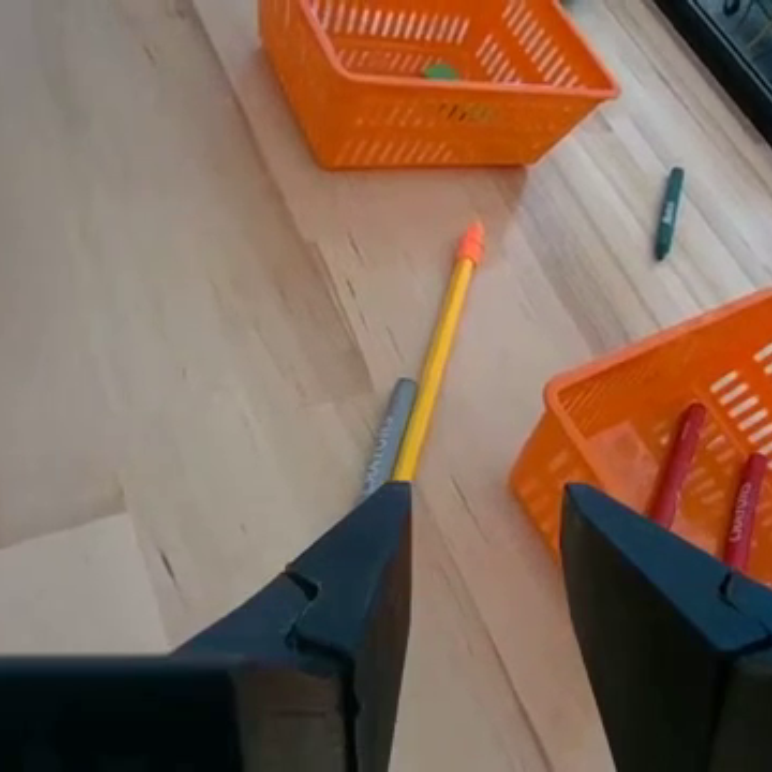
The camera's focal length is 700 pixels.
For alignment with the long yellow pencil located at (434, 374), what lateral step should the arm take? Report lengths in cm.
Left 0.9 centimeters.
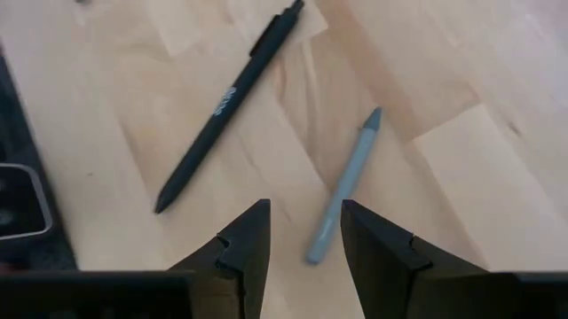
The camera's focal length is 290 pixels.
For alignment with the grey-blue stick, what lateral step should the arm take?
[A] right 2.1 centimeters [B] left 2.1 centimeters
A
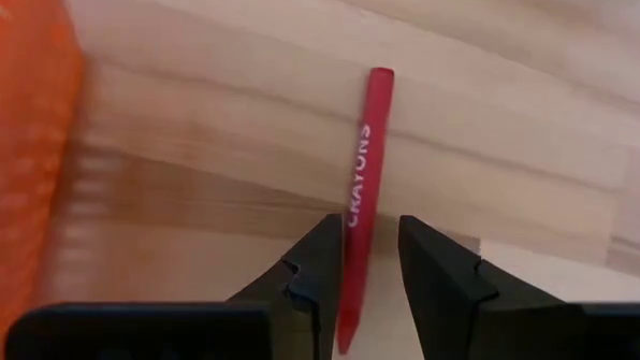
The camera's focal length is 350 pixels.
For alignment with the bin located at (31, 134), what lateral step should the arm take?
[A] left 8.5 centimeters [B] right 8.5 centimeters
A
